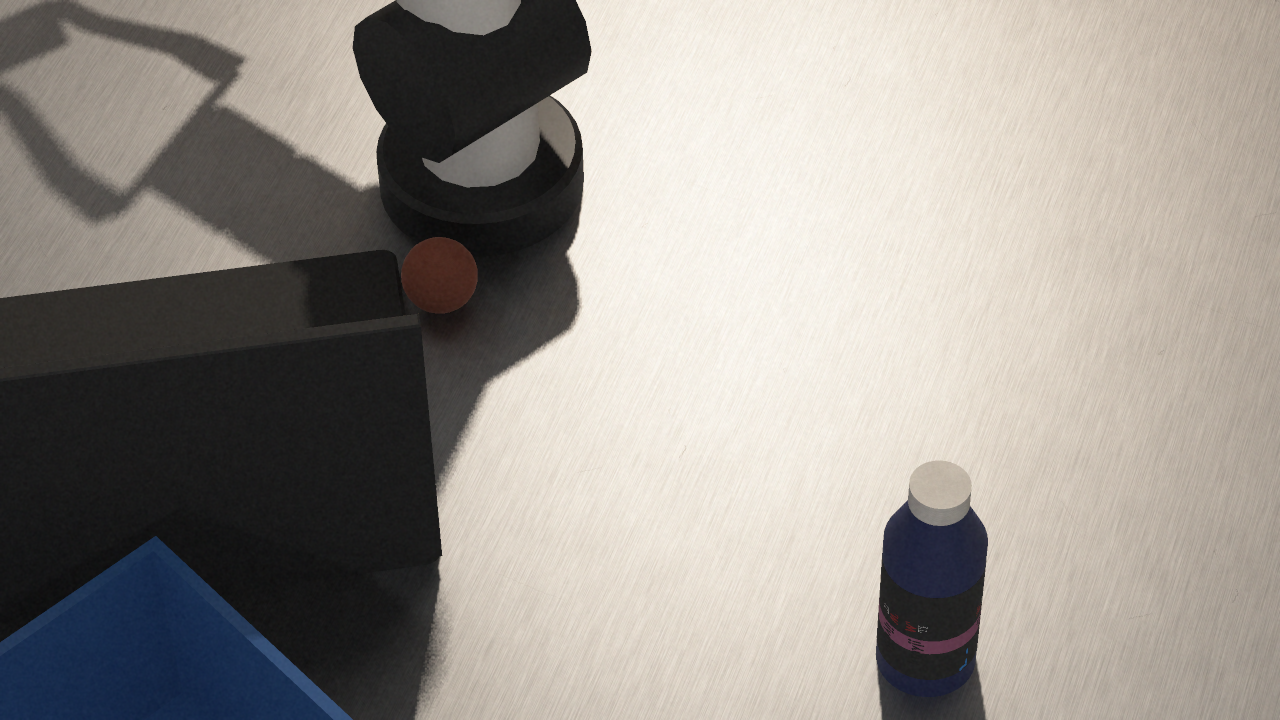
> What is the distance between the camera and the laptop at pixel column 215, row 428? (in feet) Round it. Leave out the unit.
5
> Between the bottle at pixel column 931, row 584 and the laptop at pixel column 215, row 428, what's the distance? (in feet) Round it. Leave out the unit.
1
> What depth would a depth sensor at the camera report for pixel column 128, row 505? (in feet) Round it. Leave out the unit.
5
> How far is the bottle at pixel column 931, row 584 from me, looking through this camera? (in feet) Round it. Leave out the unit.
5
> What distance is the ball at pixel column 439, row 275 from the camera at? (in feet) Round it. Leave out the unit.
6
